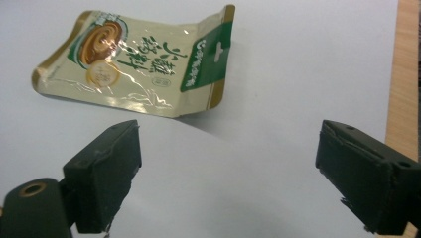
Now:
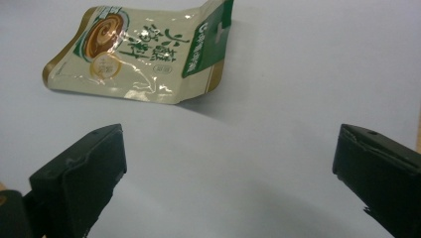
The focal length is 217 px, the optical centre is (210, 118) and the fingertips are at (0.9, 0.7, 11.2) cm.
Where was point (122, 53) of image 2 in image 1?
[120, 62]
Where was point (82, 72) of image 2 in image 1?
[78, 79]
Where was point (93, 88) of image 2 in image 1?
[89, 96]
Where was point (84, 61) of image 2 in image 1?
[80, 68]
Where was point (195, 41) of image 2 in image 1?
[193, 56]
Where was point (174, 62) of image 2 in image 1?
[172, 76]
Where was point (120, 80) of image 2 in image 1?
[118, 90]
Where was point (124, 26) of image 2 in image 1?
[123, 35]
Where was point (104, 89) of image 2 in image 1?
[101, 98]
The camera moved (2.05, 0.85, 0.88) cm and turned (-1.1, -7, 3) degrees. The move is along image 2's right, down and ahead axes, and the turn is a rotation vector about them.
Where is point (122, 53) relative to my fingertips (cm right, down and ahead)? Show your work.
In image 1: (120, 62)
Lens distortion: small
Corrected for the turn = (120, 62) rotated by (1.1, 7, -3) degrees = (147, 64)
Disparity in x = 147 - 122 = 25 px
Pixels from centre = 147 - 210 = -63 px
Depth = (focal length × move right - pixels from centre × move ahead) / disparity = (217 × 2.05 - (-63) × 0.88) / 25 = (444.85 - (-55.44)) / 25 = 500.29 / 25 = 20.0 cm
Right of the camera = (x - centre x) × depth / focal length = (122 - 210) × 20.0 / 217 = -8.1 cm
Down from the camera = (y - centre y) × depth / focal length = (53 - 118) × 20.0 / 217 = -6.0 cm
Offset = (right, down, depth) - fingertips = (-8.1, -6.0, 20.0) - (0.9, 0.7, 11.2) = (-9.0, -6.7, 8.8) cm
Between the fingers? no
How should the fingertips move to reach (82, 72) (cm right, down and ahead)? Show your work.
In image 1: (78, 79)
Lens distortion: small
Corrected for the turn = (78, 79) rotated by (1.1, 7, -3) degrees = (110, 83)
Disparity in x = 110 - 82 = 28 px
Pixels from centre = 110 - 210 = -100 px
Depth = (focal length × move right - pixels from centre × move ahead) / disparity = (217 × 2.05 - (-100) × 0.88) / 28 = (444.85 - (-88)) / 28 = 532.85 / 28 = 19.0 cm
Right of the camera = (x - centre x) × depth / focal length = (82 - 210) × 19.0 / 217 = -11.2 cm
Down from the camera = (y - centre y) × depth / focal length = (72 - 118) × 19.0 / 217 = -4.0 cm
Offset = (right, down, depth) - fingertips = (-11.2, -4.0, 19.0) - (0.9, 0.7, 11.2) = (-12.1, -4.7, 7.8) cm
Between the fingers? no
